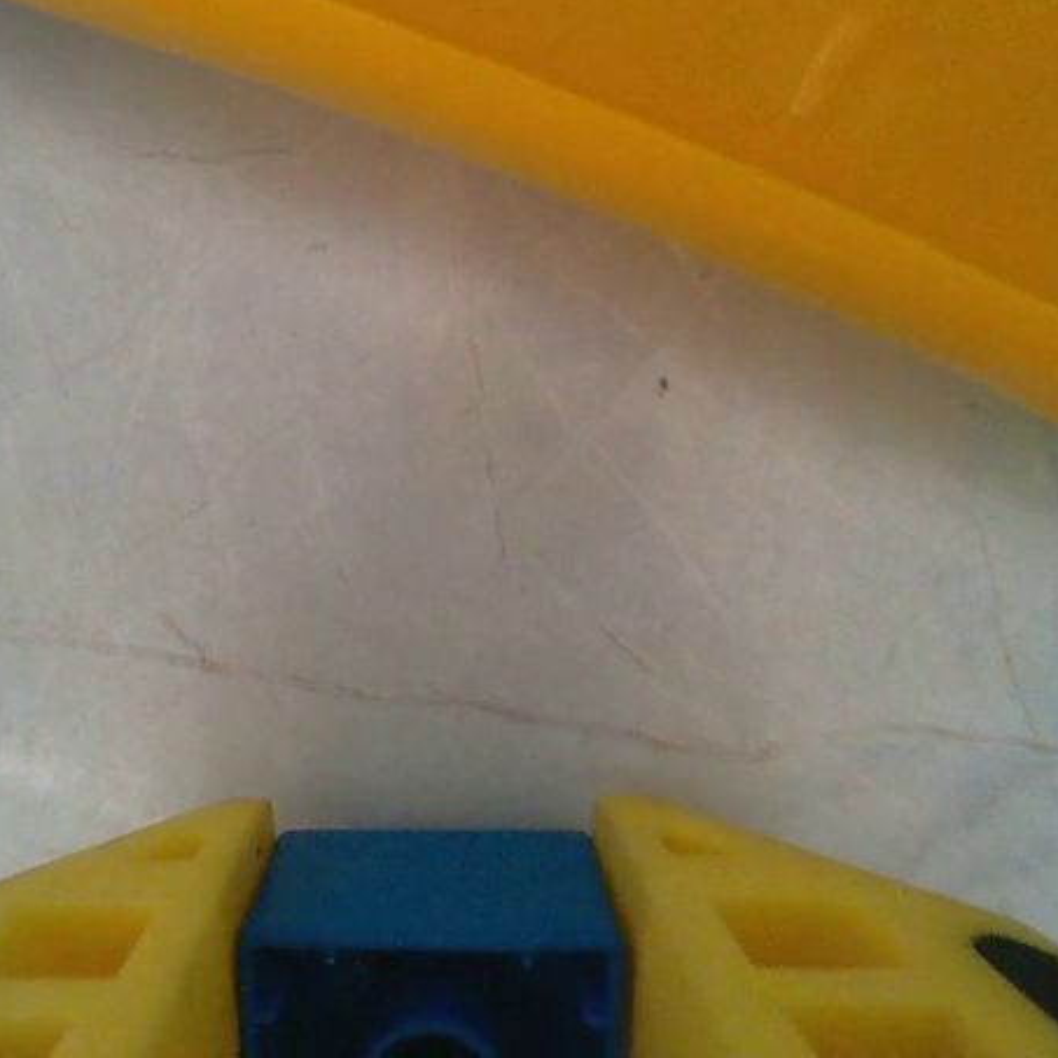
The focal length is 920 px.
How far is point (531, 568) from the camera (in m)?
0.096
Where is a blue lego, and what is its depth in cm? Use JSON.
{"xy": [388, 942], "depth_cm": 7.4}
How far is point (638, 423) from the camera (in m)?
0.093
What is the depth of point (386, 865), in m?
0.084
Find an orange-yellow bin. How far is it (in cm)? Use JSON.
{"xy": [919, 129], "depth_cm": 5.0}
